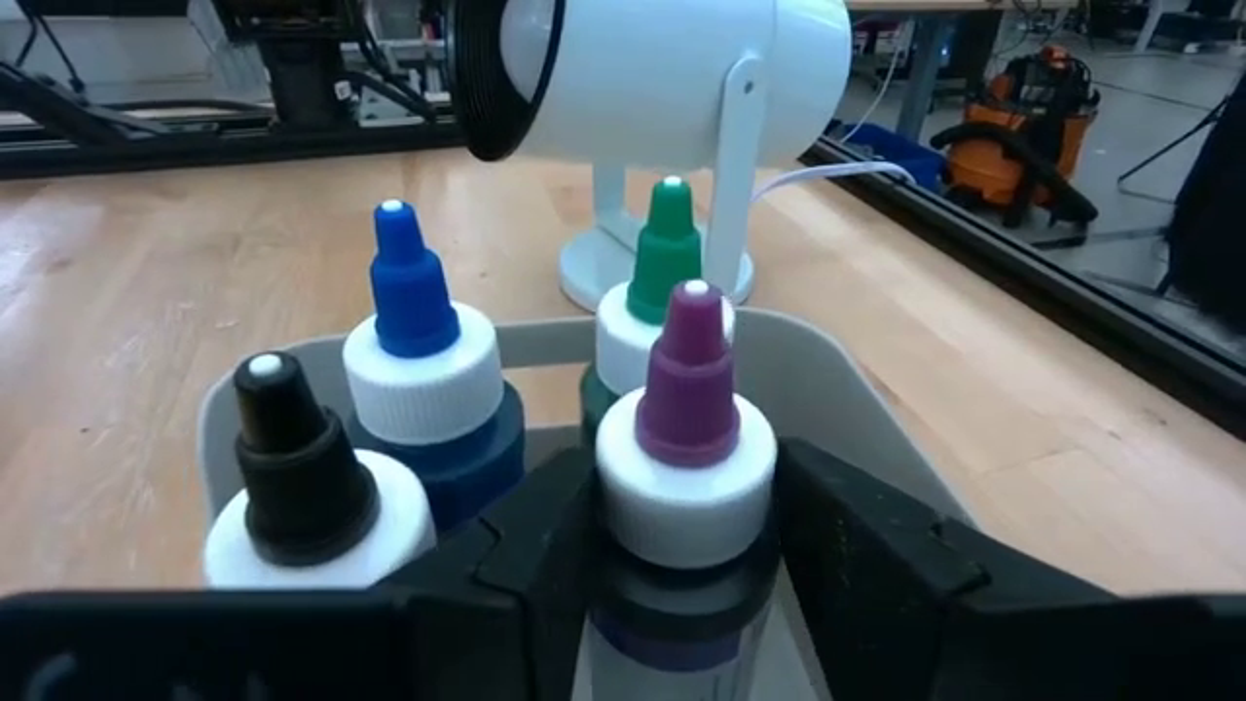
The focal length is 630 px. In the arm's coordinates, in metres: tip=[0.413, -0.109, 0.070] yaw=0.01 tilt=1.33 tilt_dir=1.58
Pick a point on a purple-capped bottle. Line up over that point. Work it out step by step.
Purple-capped bottle: pixel (686, 439)
Where the gripper would land: (687, 460)
Gap right in the image ≈ -0.002 m
Gap up in the image ≈ -0.012 m (as if seen from straight overhead; perspective puts the point's pixel above the landing spot)
Image right, in the arm's axes = (cos(yaw), sin(yaw)) = (cos(0.01), sin(0.01)) = (1.000, 0.010)
Image up, in the arm's axes = (-sin(yaw), cos(yaw)) = (-0.010, 1.000)
Move = gap right × image right + gap up × image up = -0.002 × (1.000, 0.010) + (-0.012) × (-0.010, 1.000) = (-0.002, -0.012) m
Target = tip + move = (0.413, -0.109) + (-0.002, -0.012) = (0.411, -0.121) m
Distance to move = √((-0.002)² + (-0.012)²) = 0.012 m
Lined up before the move (within 0.02 m)? 0.012 < 0.02, so yes
